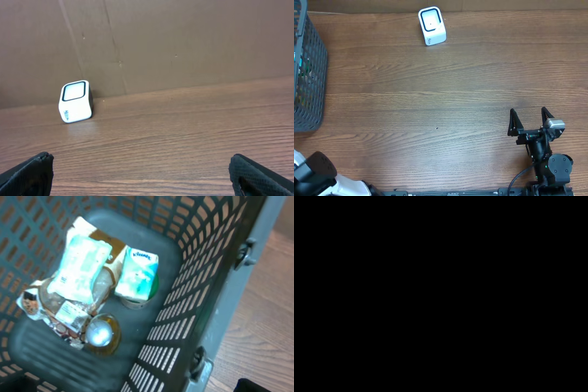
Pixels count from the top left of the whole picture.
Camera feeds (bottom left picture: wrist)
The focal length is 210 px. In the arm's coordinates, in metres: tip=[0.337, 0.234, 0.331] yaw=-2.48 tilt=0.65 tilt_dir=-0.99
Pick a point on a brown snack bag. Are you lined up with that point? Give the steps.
Brown snack bag: pixel (51, 309)
Spot straight below the gripper: (120, 361)
Offset right in the picture ≈ -0.127 m
Offset up in the picture ≈ 0.090 m
Picture right, in the arm's axes = (cos(yaw), sin(yaw)) = (cos(-2.48), sin(-2.48)) = (-0.789, -0.614)
Picture up, in the arm's axes = (-sin(yaw), cos(yaw)) = (0.614, -0.789)
Move = offset right · picture right + offset up · picture up = -0.127 · (-0.789, -0.614) + 0.090 · (0.614, -0.789) = (0.155, 0.007) m
Goal = tip + move = (0.337, 0.234) + (0.155, 0.007) = (0.492, 0.241) m
Distance to move = √(0.155² + 0.007²) = 0.155 m
Lined up (within 0.02 m)? 0.155 ≥ 0.02, so no
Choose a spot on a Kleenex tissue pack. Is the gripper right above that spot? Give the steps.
Kleenex tissue pack: pixel (138, 273)
Spot straight below the gripper: (120, 361)
Offset right in the picture ≈ 0.021 m
Offset up in the picture ≈ 0.132 m
Picture right, in the arm's axes = (cos(yaw), sin(yaw)) = (cos(-2.48), sin(-2.48)) = (-0.789, -0.614)
Picture up, in the arm's axes = (-sin(yaw), cos(yaw)) = (0.614, -0.789)
Move = offset right · picture right + offset up · picture up = 0.021 · (-0.789, -0.614) + 0.132 · (0.614, -0.789) = (0.064, -0.117) m
Goal = tip + move = (0.337, 0.234) + (0.064, -0.117) = (0.401, 0.117) m
Distance to move = √(0.064² + (-0.117)²) = 0.133 m
Lined up (within 0.02 m)? 0.133 ≥ 0.02, so no
